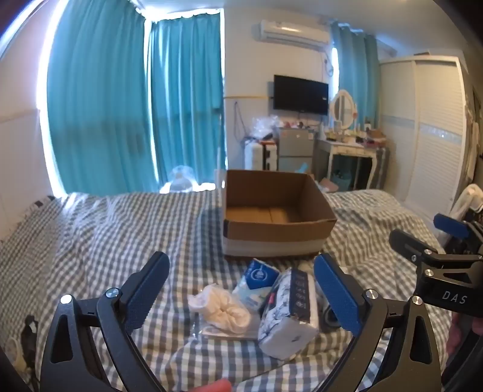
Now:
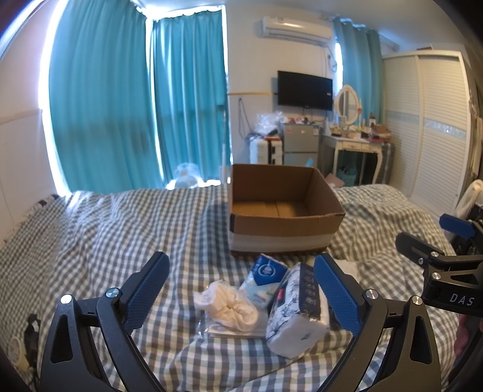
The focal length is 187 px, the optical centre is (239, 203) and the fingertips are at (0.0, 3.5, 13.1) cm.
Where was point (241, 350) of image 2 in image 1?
[234, 351]
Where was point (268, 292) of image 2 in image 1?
[260, 295]
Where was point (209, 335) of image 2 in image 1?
[204, 336]
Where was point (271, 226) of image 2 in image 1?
[263, 232]
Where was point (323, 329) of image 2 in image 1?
[313, 332]
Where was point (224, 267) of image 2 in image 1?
[218, 270]
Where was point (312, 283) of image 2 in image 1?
[302, 288]
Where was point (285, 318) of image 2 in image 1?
[276, 321]
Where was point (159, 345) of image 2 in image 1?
[155, 346]
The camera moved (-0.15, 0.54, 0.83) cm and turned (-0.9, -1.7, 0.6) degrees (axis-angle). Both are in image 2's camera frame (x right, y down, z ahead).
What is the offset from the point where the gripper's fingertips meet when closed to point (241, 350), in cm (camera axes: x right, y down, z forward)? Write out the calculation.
Match in image 1: (234, 351)
Lens distortion: too large to triangulate
Depth by eye ≈ 18.2 cm
Right of the camera ≈ 0.2 cm
Down from the camera ≈ 18.7 cm
Offset = (right, down, depth) − fingertips = (0.2, 18.7, 18.2) − (0.0, 3.5, 13.1) = (0.2, 15.2, 5.1) cm
Between the fingers? no
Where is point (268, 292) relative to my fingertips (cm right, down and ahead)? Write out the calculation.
Match in image 1: (260, 295)
Lens distortion: small
With the camera's turn undone = (260, 295) rotated by (0.9, 1.7, -0.6) degrees = (266, 291)
Disparity in x = 266 − 268 = -2 px, too small to triangulate
Depth by eye ≈ 24.5 cm
Right of the camera ≈ 4.1 cm
Down from the camera ≈ 12.8 cm
Offset = (right, down, depth) − fingertips = (4.1, 12.8, 24.5) − (0.0, 3.5, 13.1) = (4.1, 9.3, 11.4) cm
Between the fingers? no
